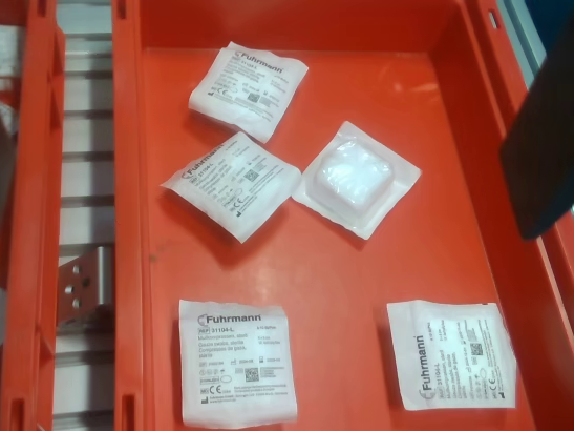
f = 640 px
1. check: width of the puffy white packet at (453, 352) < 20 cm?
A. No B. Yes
B.
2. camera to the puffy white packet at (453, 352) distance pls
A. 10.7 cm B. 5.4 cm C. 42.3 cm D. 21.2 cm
C.
